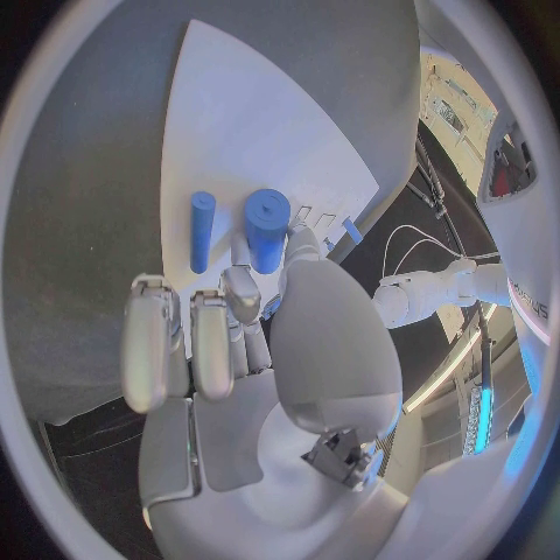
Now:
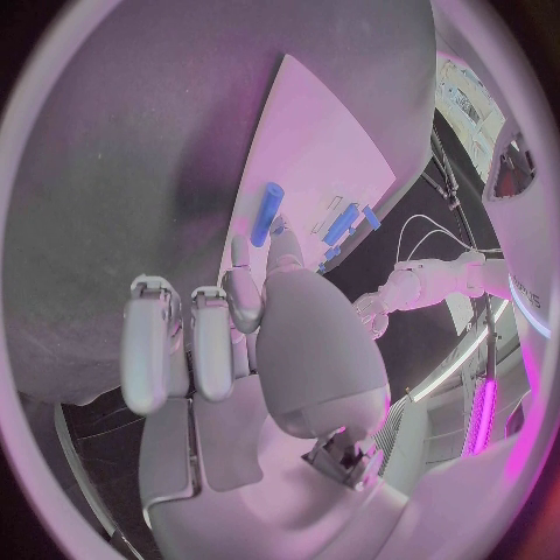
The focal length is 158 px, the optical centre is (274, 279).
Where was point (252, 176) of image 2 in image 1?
[173, 184]
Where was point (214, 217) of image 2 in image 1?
[138, 239]
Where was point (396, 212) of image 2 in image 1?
[380, 226]
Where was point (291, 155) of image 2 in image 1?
[226, 151]
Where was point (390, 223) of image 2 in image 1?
[373, 237]
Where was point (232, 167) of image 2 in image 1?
[146, 175]
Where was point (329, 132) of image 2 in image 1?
[283, 118]
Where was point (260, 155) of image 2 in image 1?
[178, 154]
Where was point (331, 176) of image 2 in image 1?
[296, 181]
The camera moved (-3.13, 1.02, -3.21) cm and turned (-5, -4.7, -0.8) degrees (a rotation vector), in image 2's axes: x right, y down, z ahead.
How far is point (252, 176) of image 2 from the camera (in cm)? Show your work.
Same point in image 1: (173, 184)
Lens distortion: too large to triangulate
Depth by eye ≈ 9.9 cm
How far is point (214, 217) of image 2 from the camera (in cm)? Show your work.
Same point in image 1: (138, 239)
Lens distortion: too large to triangulate
Depth by eye ≈ 11.2 cm
